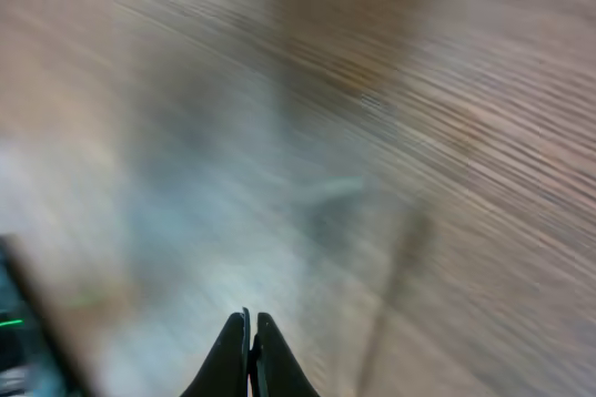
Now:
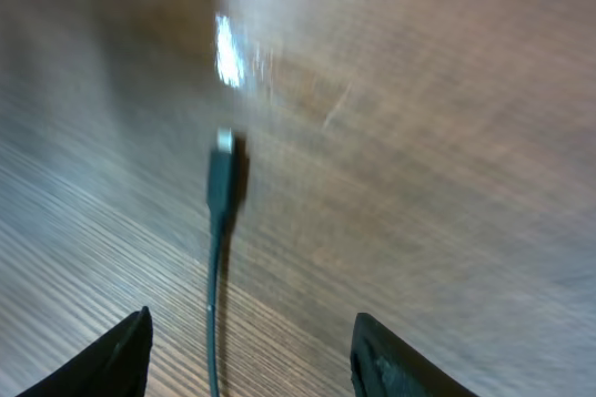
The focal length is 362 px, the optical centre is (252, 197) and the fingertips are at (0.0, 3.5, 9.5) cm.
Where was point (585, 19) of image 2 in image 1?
out of view
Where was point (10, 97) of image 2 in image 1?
[198, 117]
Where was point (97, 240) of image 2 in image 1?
[249, 237]
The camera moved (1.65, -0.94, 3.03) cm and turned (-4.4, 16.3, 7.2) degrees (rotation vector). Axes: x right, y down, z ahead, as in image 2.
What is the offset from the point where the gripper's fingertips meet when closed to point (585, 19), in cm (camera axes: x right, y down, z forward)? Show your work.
Match in image 1: out of view, so can't triangulate
Depth ≈ 10.2 cm
Right of the camera = (x − centre x) × depth / focal length = (585 − 252) × 10.2 / 362 = 9.4 cm
Down from the camera = (y − centre y) × depth / focal length = (19 − 197) × 10.2 / 362 = -5.0 cm
Offset = (right, down, depth) − fingertips = (9.4, -5.0, 10.2) − (0.0, 3.5, 9.5) = (9.4, -8.5, 0.7) cm
Between the fingers? no
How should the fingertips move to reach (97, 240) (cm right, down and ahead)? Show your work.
Match in image 1: (249, 237)
Lens distortion: small
Without the rotation = (249, 237) rotated by (4.4, -16.3, -7.2) degrees = (147, 217)
Shift in x = 147 − 97 = 50 px
Pixels from centre = 147 − 252 = -105 px
Depth = (focal length × move right − pixels from centre × move ahead) / shift = (362 × 1.65 − (-105) × 3.03) / 50 = (597.3 − (-318.15)) / 50 = 915.45 / 50 = 18.3 cm
Right of the camera = (x − centre x) × depth / focal length = (97 − 252) × 18.3 / 362 = -7.8 cm
Down from the camera = (y − centre y) × depth / focal length = (240 − 197) × 18.3 / 362 = 2.2 cm
Offset = (right, down, depth) − fingertips = (-7.8, 2.2, 18.3) − (0.0, 3.5, 9.5) = (-7.8, -1.3, 8.8) cm
Between the fingers? no
